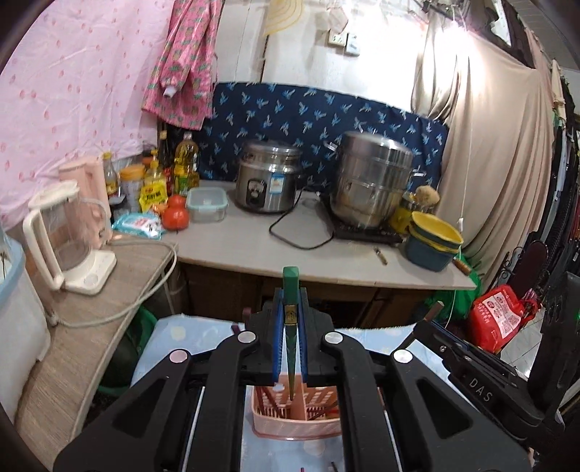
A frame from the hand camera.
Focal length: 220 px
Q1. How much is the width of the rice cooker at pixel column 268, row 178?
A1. 22.1 cm

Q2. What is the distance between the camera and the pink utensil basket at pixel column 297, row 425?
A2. 18.6 cm

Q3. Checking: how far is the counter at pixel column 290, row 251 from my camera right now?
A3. 67.2 cm

